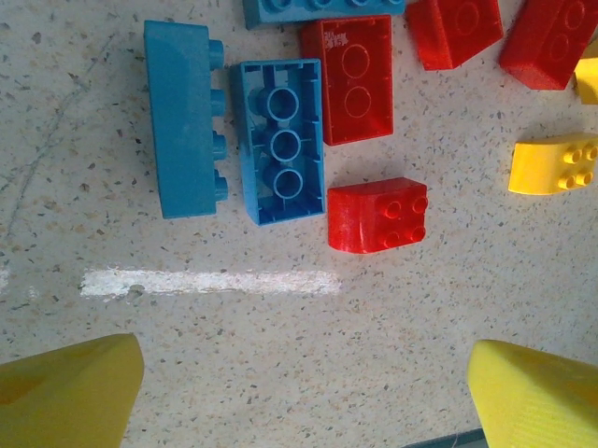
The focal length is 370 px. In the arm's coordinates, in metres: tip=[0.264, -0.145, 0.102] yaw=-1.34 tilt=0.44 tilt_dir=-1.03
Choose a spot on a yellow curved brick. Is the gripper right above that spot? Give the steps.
Yellow curved brick: at (553, 166)
Going straight down, the gripper lands at: (225, 236)
Gap right in the image ≈ 0.195 m
Gap up in the image ≈ 0.023 m
Image right, in the arm's axes = (cos(yaw), sin(yaw)) = (cos(-1.34), sin(-1.34)) = (0.229, -0.973)
Image up, in the arm's axes = (-sin(yaw), cos(yaw)) = (0.973, 0.229)
Move = gap right · image right + gap up · image up = 0.195 · (0.229, -0.973) + 0.023 · (0.973, 0.229) = (0.067, -0.184) m
Goal = tip + move = (0.264, -0.145) + (0.067, -0.184) = (0.331, -0.329) m
Distance to move = √(0.067² + (-0.184)²) = 0.196 m
Lined up (within 0.02 m)? 0.196 ≥ 0.02, so no
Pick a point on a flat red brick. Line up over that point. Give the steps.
Flat red brick: at (348, 80)
Going straight down, the gripper lands at: (225, 236)
Gap right in the image ≈ 0.051 m
Gap up in the image ≈ 0.069 m
Image right, in the arm's axes = (cos(yaw), sin(yaw)) = (cos(-1.34), sin(-1.34)) = (0.229, -0.973)
Image up, in the arm's axes = (-sin(yaw), cos(yaw)) = (0.973, 0.229)
Move = gap right · image right + gap up · image up = 0.051 · (0.229, -0.973) + 0.069 · (0.973, 0.229) = (0.079, -0.034) m
Goal = tip + move = (0.264, -0.145) + (0.079, -0.034) = (0.343, -0.179) m
Distance to move = √(0.079² + (-0.034)²) = 0.086 m
Lined up already (within 0.02 m)? 0.086 ≥ 0.02, so no
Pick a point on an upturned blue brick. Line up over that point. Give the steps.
Upturned blue brick: at (278, 140)
Going straight down, the gripper lands at: (225, 236)
Gap right in the image ≈ 0.021 m
Gap up in the image ≈ 0.046 m
Image right, in the arm's axes = (cos(yaw), sin(yaw)) = (cos(-1.34), sin(-1.34)) = (0.229, -0.973)
Image up, in the arm's axes = (-sin(yaw), cos(yaw)) = (0.973, 0.229)
Move = gap right · image right + gap up · image up = 0.021 · (0.229, -0.973) + 0.046 · (0.973, 0.229) = (0.050, -0.010) m
Goal = tip + move = (0.264, -0.145) + (0.050, -0.010) = (0.314, -0.155) m
Distance to move = √(0.050² + (-0.010)²) = 0.051 m
Lined up already (within 0.02 m)? 0.051 ≥ 0.02, so no
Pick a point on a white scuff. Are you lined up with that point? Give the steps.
White scuff: at (210, 282)
Going straight down, the gripper lands at: (225, 236)
Gap right in the image ≈ -0.008 m
Gap up in the image ≈ -0.023 m
Image right, in the arm's axes = (cos(yaw), sin(yaw)) = (cos(-1.34), sin(-1.34)) = (0.229, -0.973)
Image up, in the arm's axes = (-sin(yaw), cos(yaw)) = (0.973, 0.229)
Move = gap right · image right + gap up · image up = -0.008 · (0.229, -0.973) + (-0.023) · (0.973, 0.229) = (-0.024, 0.003) m
Goal = tip + move = (0.264, -0.145) + (-0.024, 0.003) = (0.240, -0.142) m
Distance to move = √((-0.024)² + 0.003²) = 0.024 m
Lined up (within 0.02 m)? 0.024 ≥ 0.02, so no
